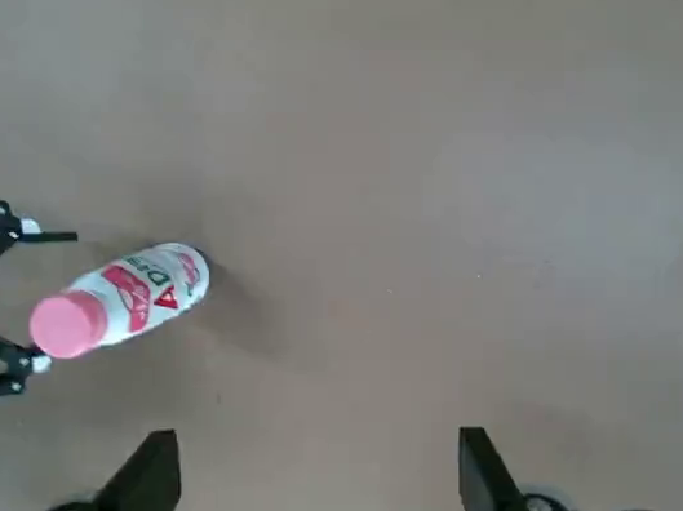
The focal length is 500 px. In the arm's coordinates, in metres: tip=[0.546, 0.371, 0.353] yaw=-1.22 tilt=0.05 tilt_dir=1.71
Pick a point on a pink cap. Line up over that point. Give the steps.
Pink cap: at (69, 321)
Where the gripper would land: (358, 277)
Offset right in the image ≈ -0.169 m
Offset up in the image ≈ 0.002 m
Image right, in the arm's axes = (cos(yaw), sin(yaw)) = (cos(-1.22), sin(-1.22)) = (0.344, -0.939)
Image up, in the arm's axes = (-sin(yaw), cos(yaw)) = (0.939, 0.344)
Move = offset right × image right + offset up × image up = -0.169 × (0.344, -0.939) + 0.002 × (0.939, 0.344) = (-0.056, 0.159) m
New position = tip + move = (0.546, 0.371) + (-0.056, 0.159) = (0.490, 0.530) m
Length of the move = √((-0.056)² + 0.159²) = 0.169 m
Already lined up (within 0.02 m)? 0.169 ≥ 0.02, so no
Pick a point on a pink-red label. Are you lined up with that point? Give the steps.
Pink-red label: at (134, 294)
Where the gripper would land: (358, 277)
Offset right in the image ≈ -0.149 m
Offset up in the image ≈ 0.011 m (as if seen from straight overhead; perspective puts the point's pixel below the landing spot)
Image right, in the arm's axes = (cos(yaw), sin(yaw)) = (cos(-1.22), sin(-1.22)) = (0.344, -0.939)
Image up, in the arm's axes = (-sin(yaw), cos(yaw)) = (0.939, 0.344)
Move = offset right × image right + offset up × image up = -0.149 × (0.344, -0.939) + 0.011 × (0.939, 0.344) = (-0.041, 0.144) m
New position = tip + move = (0.546, 0.371) + (-0.041, 0.144) = (0.505, 0.515) m
Length of the move = √((-0.041)² + 0.144²) = 0.150 m
Lined up (within 0.02 m)? 0.150 ≥ 0.02, so no
